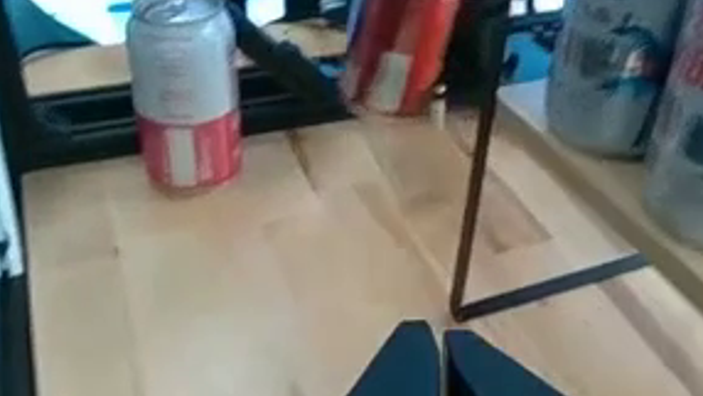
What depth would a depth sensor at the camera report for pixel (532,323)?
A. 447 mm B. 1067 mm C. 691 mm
A.

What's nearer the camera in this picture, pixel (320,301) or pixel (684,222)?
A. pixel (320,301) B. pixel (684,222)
B.

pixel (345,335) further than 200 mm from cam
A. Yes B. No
A.

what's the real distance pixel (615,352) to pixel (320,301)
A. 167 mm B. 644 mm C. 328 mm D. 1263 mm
A.

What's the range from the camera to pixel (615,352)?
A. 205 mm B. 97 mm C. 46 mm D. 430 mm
D.

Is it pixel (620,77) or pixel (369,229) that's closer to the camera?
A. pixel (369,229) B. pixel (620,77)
B.

